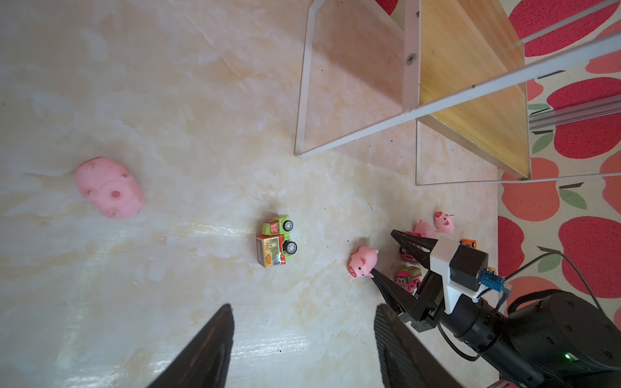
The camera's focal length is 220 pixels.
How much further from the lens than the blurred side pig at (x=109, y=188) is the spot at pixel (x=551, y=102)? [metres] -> 0.459
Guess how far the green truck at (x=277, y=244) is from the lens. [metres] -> 0.231
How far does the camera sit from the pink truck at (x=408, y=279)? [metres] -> 0.360
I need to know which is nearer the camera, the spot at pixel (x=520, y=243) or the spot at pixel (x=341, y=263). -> spot at pixel (x=341, y=263)
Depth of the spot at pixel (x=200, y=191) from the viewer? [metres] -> 0.218
